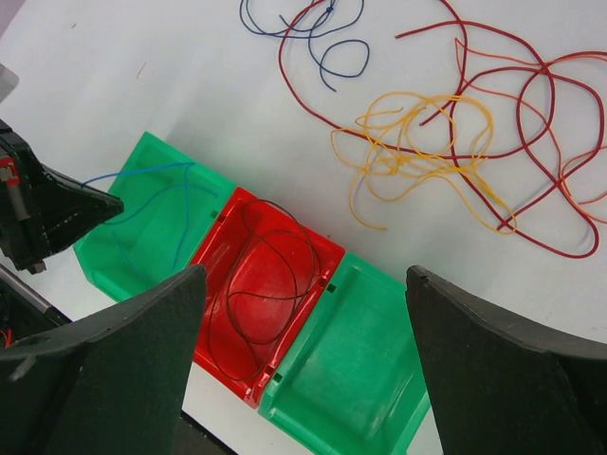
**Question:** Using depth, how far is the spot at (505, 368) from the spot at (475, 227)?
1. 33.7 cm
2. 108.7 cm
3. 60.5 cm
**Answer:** 1

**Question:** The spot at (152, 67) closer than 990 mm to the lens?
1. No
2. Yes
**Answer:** 2

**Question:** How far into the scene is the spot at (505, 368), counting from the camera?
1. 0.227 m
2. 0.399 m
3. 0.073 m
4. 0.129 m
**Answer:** 3

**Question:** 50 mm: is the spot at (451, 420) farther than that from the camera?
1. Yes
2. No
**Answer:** 1

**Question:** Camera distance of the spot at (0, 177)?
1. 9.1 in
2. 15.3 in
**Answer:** 1

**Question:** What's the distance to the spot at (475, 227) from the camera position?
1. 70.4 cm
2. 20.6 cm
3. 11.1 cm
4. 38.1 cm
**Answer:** 4

